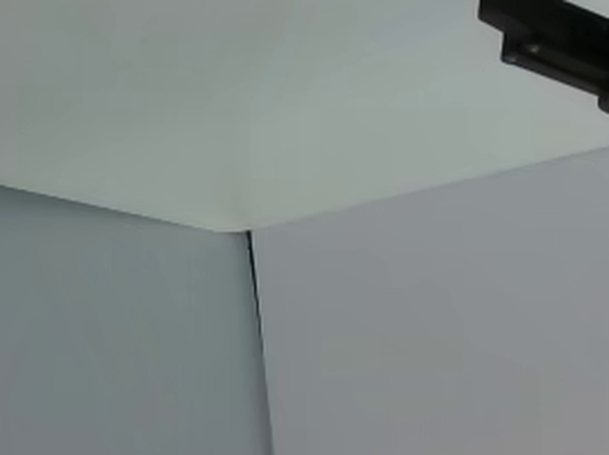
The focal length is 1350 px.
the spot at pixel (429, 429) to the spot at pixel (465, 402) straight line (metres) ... 0.031
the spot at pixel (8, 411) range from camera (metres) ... 0.791
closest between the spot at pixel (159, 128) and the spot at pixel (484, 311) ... spot at pixel (159, 128)
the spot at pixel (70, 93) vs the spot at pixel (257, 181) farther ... spot at pixel (257, 181)
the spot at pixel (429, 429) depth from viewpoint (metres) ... 0.914
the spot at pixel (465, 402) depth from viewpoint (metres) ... 0.903
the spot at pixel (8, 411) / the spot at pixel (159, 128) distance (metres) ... 0.193
